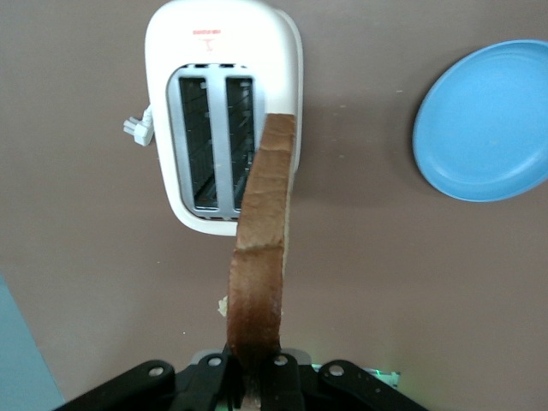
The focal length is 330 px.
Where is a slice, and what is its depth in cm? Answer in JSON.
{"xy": [262, 249], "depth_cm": 12.5}
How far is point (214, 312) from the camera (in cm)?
62.9
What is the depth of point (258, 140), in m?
0.310
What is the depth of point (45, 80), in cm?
46.1
